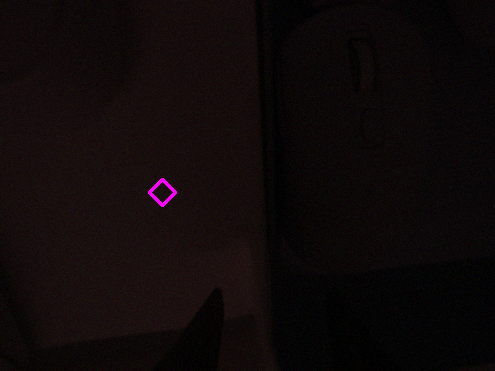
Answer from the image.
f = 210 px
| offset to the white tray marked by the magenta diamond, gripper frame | left by 54 mm, up by 38 mm, forward by 27 mm |
